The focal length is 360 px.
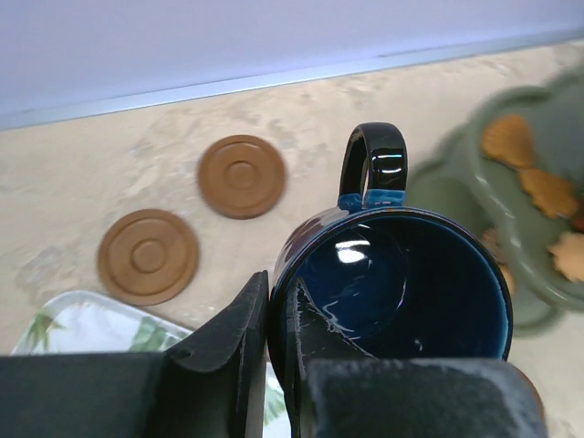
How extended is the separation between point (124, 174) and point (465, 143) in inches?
14.98

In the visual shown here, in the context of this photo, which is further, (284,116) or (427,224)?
(284,116)

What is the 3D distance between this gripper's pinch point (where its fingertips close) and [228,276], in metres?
0.270

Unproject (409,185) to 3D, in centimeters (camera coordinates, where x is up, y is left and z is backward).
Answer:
(4.6, -14.1, -45.1)

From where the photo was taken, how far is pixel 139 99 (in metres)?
0.469

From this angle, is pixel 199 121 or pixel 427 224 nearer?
pixel 427 224

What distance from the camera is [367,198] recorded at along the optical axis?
131mm

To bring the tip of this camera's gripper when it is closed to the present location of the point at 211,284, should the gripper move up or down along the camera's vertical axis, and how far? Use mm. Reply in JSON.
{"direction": "down", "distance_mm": 46}

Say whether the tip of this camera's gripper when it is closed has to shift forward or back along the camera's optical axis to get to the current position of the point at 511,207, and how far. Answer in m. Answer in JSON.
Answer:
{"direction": "forward", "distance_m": 0.162}

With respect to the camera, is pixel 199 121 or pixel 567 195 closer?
pixel 567 195

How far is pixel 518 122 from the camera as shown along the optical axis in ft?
1.068

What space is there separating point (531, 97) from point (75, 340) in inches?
20.50

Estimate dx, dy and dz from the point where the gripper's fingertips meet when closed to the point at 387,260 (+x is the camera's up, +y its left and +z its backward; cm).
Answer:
(0.5, -5.3, -2.8)

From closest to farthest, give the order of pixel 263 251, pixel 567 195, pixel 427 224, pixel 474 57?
pixel 427 224 → pixel 567 195 → pixel 263 251 → pixel 474 57

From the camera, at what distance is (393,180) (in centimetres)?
12.9

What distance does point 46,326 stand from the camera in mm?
366

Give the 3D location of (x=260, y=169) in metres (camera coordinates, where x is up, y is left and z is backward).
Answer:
(0.065, 0.046, -0.440)

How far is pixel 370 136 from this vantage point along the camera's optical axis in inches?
5.18

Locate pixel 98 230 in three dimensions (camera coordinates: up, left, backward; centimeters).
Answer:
(-1.0, 23.1, -40.8)

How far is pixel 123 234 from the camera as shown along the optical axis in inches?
15.75

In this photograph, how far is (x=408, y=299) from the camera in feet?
0.579

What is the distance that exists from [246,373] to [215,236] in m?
0.358

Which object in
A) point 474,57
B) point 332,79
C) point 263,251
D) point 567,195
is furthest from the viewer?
point 474,57

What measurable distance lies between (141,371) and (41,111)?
0.549 metres

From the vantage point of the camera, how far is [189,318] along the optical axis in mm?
389

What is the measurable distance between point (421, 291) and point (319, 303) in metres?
0.049

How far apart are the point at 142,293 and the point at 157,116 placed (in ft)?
0.748
